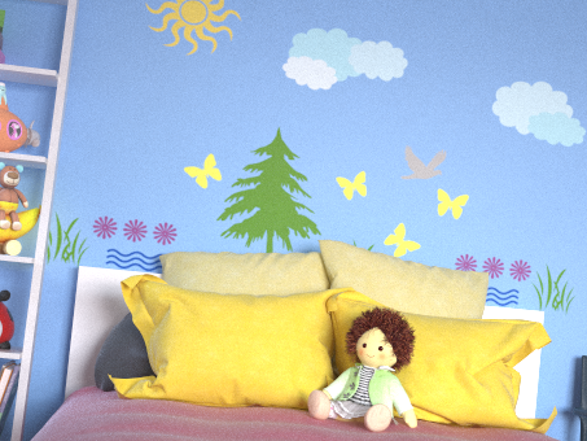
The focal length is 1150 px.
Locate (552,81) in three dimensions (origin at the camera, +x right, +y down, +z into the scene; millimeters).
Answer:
(905, -486, 3967)

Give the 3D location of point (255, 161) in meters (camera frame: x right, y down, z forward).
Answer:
(-0.12, -0.20, 3.84)

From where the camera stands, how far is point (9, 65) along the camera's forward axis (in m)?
3.54

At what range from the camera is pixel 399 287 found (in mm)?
3522

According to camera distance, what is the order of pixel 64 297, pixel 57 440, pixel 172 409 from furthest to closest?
pixel 64 297 → pixel 172 409 → pixel 57 440

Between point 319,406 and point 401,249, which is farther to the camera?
point 401,249

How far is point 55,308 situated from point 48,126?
0.59m

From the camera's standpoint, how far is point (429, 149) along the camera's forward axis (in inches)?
154

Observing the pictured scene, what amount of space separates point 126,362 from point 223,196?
2.39 ft

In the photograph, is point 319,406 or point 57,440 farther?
point 319,406

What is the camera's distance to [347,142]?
3882mm

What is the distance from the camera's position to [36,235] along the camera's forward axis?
3.76 meters

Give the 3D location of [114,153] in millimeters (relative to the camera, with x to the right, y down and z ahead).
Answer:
(-583, -218, 3797)

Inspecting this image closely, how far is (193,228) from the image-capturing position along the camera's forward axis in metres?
3.81

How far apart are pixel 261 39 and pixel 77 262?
37.6 inches

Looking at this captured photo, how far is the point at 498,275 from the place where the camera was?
12.8 ft

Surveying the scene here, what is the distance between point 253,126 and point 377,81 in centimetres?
45

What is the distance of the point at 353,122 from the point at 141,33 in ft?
2.49

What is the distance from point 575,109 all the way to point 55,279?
1.86 m

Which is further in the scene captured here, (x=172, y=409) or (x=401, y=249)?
(x=401, y=249)

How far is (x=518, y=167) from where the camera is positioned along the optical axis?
12.9 ft

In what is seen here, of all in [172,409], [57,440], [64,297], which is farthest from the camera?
[64,297]

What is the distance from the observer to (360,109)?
3891 mm
